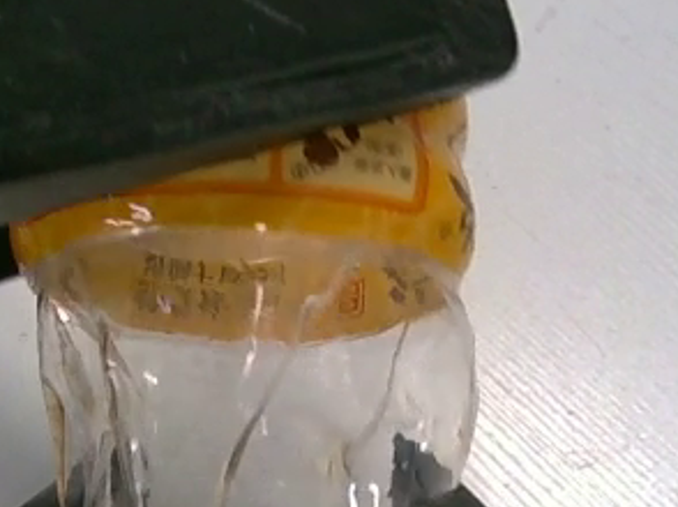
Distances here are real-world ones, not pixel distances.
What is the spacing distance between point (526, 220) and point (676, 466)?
10.7 cm

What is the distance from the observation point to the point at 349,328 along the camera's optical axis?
0.093 meters

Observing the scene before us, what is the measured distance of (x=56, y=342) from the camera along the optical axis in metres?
0.095

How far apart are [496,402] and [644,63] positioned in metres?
0.155

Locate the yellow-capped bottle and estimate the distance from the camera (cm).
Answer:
(245,418), 8.8 cm

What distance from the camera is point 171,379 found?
8.8 cm

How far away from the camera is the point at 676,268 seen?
336 mm

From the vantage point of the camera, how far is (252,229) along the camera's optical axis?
0.088 m

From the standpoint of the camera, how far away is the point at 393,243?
9.5 centimetres

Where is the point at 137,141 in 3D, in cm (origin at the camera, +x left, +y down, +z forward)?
(1.6, -0.9, 7.3)

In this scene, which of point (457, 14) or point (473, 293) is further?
point (473, 293)

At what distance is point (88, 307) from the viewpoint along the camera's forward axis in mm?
91

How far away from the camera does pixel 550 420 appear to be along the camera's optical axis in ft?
1.040

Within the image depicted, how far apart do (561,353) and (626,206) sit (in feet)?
0.213

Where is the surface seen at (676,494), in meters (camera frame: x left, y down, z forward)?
(-0.114, 0.081, 0.299)

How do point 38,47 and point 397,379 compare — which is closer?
point 38,47

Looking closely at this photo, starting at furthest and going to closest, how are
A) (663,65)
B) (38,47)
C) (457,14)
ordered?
(663,65) → (457,14) → (38,47)

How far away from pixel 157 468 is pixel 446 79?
0.156 feet
